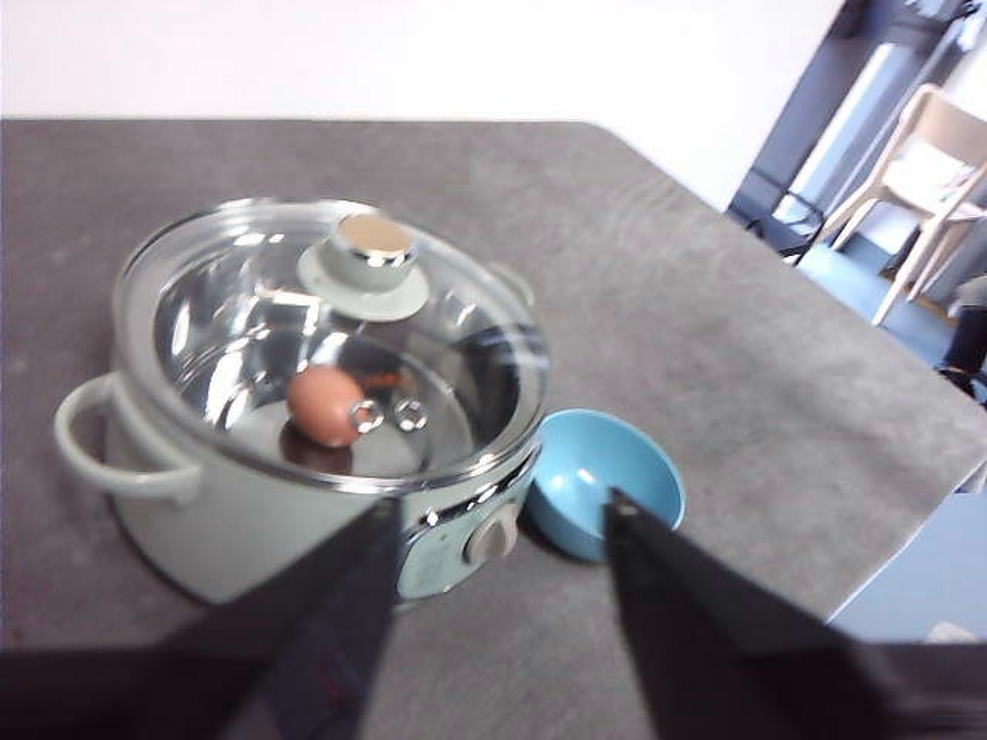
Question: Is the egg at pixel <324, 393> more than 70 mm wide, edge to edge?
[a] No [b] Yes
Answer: [a] No

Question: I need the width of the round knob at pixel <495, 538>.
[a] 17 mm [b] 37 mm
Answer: [b] 37 mm

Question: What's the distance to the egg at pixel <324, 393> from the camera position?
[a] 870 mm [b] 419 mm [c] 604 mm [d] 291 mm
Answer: [b] 419 mm

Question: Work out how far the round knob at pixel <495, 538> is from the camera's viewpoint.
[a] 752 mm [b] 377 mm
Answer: [b] 377 mm

